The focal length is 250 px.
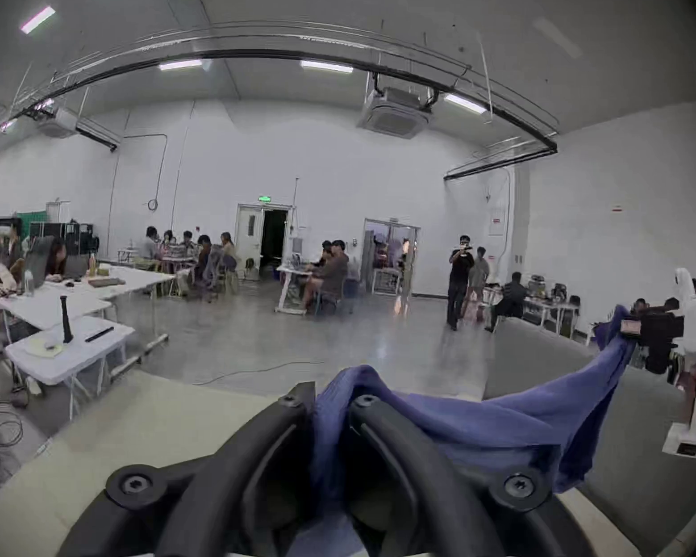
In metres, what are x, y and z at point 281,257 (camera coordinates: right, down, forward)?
(-1.792, -0.560, 6.737)

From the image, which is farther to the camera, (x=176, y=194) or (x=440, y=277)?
(x=440, y=277)

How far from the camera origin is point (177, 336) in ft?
8.142

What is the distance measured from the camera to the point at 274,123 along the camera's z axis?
19.841ft

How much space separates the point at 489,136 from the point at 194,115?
8.916 meters

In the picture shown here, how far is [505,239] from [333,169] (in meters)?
5.501

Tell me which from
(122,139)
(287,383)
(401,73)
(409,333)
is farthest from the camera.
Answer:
(122,139)

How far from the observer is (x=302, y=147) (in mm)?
6319

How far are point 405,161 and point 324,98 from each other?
2.964m

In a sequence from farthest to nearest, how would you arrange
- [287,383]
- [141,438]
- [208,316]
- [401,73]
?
[208,316], [401,73], [287,383], [141,438]

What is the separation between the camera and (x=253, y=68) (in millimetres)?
4405

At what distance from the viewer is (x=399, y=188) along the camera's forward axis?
6.992 metres

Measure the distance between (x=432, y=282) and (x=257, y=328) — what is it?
5.806 m

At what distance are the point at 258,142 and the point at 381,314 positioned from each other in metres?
5.534

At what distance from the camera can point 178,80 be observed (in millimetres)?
4276

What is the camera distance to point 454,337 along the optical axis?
4.232 m

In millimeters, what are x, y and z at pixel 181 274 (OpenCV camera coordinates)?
(-2905, -67, 3819)

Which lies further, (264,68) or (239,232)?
(239,232)

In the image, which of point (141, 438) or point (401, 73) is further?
point (401, 73)

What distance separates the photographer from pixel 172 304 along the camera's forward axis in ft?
11.575

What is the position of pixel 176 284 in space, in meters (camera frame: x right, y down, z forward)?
(-3.171, 0.123, 3.997)

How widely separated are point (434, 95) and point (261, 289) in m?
5.216

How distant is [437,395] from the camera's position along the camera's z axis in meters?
2.238
